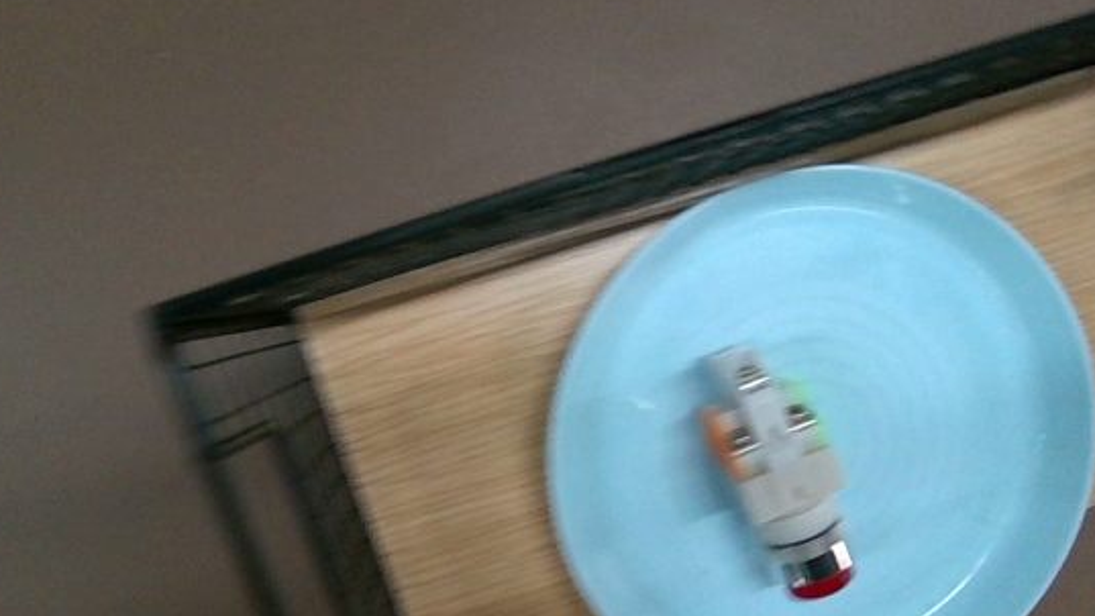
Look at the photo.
**Question:** Of the two sideways gaps around the button at pixel (775, 478), is the gap to the left border the smaller one?
[A] yes
[B] no
**Answer:** [B] no

**Question:** If the camera pans steadily, which direction, right or left, makes the button at pixel (775, 478) drop out of view soonest?
[A] right
[B] left
**Answer:** [B] left

